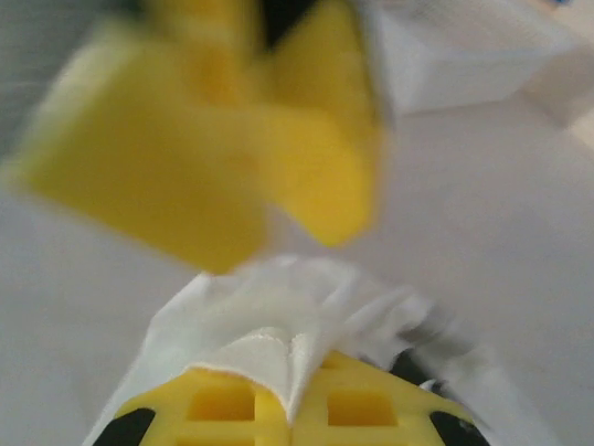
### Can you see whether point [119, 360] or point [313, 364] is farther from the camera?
point [119, 360]

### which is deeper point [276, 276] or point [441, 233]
point [441, 233]

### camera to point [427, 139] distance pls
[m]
~0.536 m

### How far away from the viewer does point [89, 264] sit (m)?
~0.337 m

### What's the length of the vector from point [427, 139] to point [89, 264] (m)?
~0.404 m

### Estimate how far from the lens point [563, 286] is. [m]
~0.411 m

